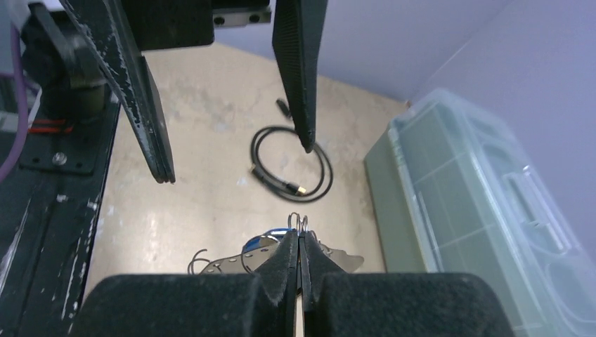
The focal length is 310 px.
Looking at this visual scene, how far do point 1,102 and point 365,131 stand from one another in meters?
0.617

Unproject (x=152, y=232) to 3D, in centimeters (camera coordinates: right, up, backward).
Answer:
(-18.5, -7.3, -37.2)

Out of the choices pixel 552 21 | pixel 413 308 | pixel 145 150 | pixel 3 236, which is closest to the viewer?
pixel 413 308

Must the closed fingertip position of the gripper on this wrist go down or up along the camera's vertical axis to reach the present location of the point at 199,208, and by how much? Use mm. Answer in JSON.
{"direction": "down", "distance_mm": 24}

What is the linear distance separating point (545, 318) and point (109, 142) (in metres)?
0.544

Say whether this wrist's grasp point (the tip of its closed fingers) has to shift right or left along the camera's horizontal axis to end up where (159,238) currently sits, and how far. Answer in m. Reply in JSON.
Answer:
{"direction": "left", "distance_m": 0.175}

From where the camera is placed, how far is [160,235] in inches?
14.75

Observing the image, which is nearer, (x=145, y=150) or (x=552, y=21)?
(x=145, y=150)

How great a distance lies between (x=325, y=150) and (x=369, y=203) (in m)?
0.134

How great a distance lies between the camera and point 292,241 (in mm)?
117

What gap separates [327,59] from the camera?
0.749 metres

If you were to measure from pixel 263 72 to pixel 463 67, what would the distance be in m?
0.522

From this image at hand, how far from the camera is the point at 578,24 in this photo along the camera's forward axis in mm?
584

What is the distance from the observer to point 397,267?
1.581 feet

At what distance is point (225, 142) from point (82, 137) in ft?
0.636

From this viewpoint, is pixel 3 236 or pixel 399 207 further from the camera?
pixel 399 207

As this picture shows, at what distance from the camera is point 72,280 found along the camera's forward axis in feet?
1.010

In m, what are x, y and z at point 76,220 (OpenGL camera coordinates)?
(-0.254, -0.054, -0.338)

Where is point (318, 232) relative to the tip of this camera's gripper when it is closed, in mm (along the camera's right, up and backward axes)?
(25, -69, -342)

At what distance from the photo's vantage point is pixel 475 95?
2.454 feet

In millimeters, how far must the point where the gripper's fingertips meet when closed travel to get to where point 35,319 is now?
299

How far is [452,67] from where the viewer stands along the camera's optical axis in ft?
2.668

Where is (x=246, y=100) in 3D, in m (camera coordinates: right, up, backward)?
(-0.109, 0.137, -0.580)

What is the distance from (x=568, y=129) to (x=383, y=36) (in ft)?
1.396

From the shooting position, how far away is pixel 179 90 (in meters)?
0.515

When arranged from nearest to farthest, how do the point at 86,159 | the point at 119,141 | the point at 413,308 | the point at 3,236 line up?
the point at 413,308, the point at 3,236, the point at 86,159, the point at 119,141
